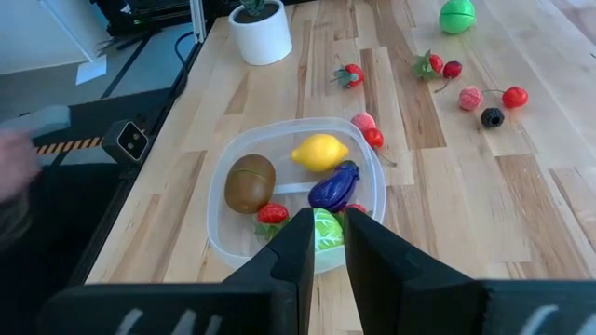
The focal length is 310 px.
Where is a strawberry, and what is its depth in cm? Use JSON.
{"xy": [274, 214], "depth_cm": 30.3}
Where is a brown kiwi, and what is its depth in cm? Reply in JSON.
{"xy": [251, 175], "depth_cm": 31.2}
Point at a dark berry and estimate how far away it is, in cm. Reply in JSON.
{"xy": [494, 116], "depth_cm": 34.2}
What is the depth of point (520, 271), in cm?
25.4
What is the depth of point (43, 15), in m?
2.315
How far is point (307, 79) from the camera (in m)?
0.482
